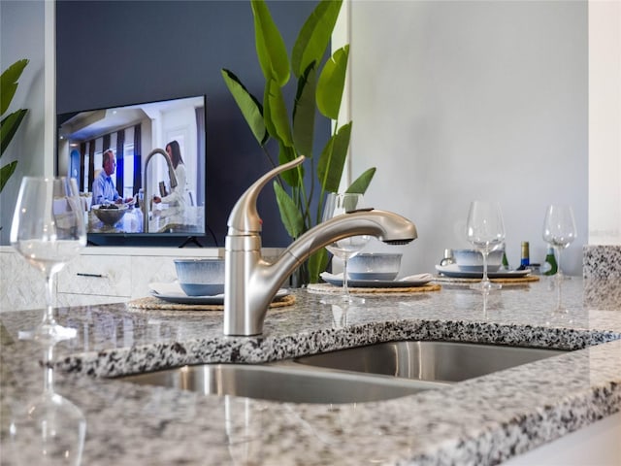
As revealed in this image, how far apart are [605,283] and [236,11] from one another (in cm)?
318

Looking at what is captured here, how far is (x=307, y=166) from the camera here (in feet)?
13.6

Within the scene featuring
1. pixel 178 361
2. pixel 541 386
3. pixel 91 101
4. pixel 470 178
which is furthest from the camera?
pixel 91 101

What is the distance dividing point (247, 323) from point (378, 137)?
305cm

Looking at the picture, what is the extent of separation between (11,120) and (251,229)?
4934 millimetres

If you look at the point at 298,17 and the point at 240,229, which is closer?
the point at 240,229

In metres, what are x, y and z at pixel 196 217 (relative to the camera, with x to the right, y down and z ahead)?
(-0.67, -0.09, 4.36)

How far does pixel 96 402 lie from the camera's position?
0.62 m

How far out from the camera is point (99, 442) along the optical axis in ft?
1.65

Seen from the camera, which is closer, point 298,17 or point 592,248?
point 592,248

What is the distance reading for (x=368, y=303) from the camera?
154cm

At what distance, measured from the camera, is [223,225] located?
4523mm

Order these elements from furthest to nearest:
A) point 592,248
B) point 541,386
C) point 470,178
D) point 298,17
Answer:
1. point 298,17
2. point 470,178
3. point 592,248
4. point 541,386

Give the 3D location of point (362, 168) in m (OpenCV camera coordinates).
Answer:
(0.28, -0.35, 4.03)

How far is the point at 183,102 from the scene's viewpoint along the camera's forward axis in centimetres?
442

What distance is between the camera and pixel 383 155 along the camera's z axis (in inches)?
156

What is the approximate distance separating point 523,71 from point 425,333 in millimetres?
2496

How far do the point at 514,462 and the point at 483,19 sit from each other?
3301 mm

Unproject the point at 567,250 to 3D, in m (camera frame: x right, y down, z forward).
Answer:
(1.13, 0.08, 3.28)

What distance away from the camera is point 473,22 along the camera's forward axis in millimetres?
3625

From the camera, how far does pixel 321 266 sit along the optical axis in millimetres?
3656

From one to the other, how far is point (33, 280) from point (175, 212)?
1.15 m

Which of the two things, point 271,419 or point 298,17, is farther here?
point 298,17
